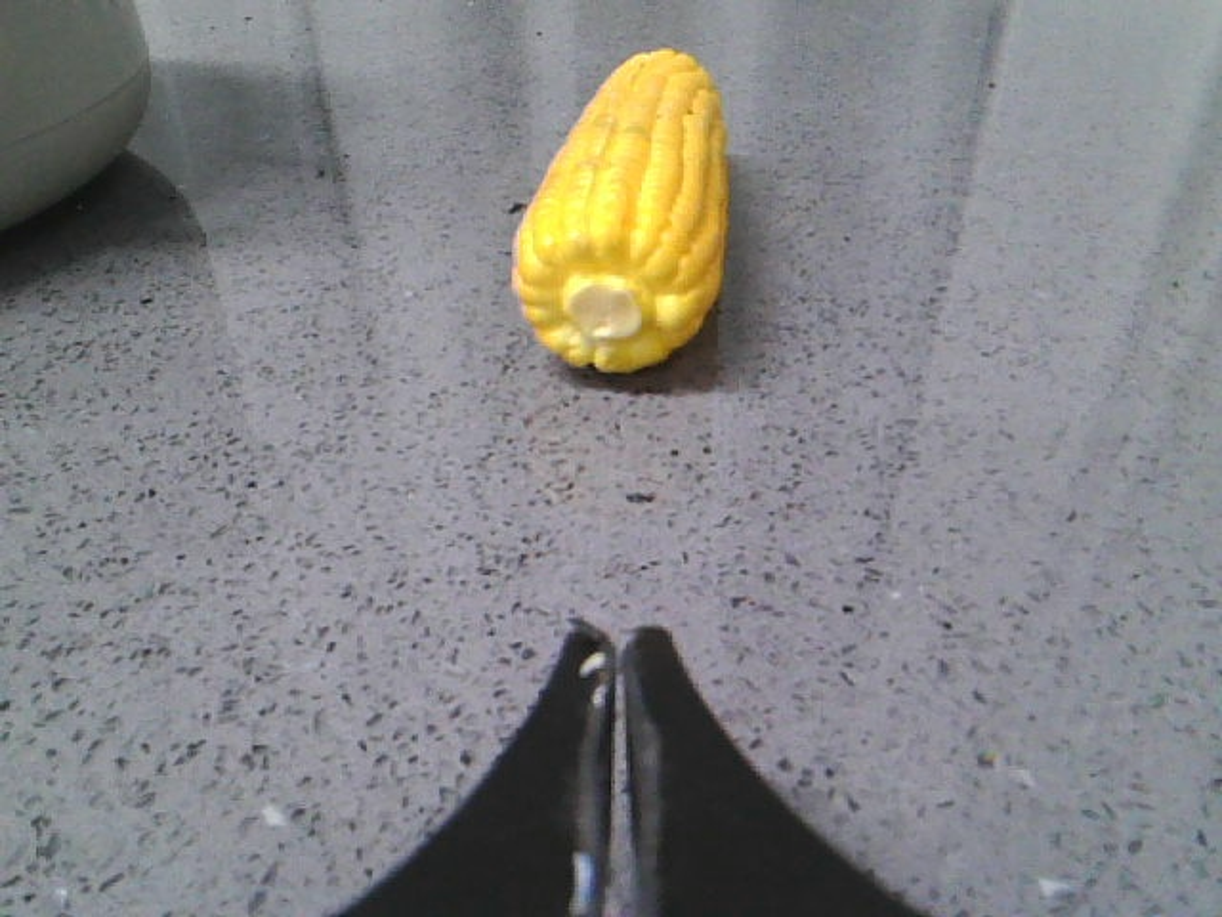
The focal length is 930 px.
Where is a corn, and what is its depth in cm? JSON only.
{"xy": [629, 213], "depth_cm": 21.5}
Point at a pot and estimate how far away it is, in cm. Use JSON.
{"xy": [58, 98], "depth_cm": 28.3}
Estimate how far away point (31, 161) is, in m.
0.281
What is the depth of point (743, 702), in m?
0.162
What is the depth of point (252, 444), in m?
0.220
